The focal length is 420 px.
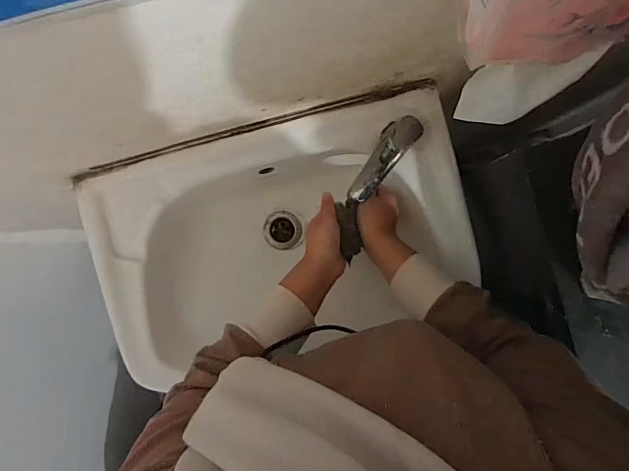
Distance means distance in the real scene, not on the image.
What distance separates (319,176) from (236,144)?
0.143m

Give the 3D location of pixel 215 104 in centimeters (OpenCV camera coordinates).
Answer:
(-10.7, -14.1, 45.3)

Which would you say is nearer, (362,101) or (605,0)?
(605,0)

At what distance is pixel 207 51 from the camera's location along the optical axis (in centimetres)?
33.9

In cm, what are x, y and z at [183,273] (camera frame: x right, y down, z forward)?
(-20.1, 5.8, 64.8)

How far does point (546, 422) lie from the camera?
0.277 m

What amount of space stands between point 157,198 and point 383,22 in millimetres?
392

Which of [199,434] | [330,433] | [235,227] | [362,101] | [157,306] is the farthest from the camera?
[235,227]

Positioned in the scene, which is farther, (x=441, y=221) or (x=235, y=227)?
(x=235, y=227)

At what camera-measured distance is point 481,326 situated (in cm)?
44.8

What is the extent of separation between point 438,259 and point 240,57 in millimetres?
375

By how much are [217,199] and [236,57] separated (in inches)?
12.97

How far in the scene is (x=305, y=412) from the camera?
0.267 m

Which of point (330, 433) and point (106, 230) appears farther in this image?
point (106, 230)

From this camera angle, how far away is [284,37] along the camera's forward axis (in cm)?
34.9

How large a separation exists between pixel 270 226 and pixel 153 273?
202 mm

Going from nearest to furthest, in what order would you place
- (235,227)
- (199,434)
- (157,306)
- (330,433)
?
(330,433), (199,434), (157,306), (235,227)

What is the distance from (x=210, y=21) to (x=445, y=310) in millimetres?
368

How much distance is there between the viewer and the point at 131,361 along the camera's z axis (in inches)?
23.36

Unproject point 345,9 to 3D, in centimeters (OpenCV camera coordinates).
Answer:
(2.4, -17.8, 33.0)

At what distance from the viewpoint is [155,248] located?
0.613 metres

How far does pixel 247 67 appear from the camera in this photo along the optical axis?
386 millimetres

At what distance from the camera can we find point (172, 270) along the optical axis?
636mm
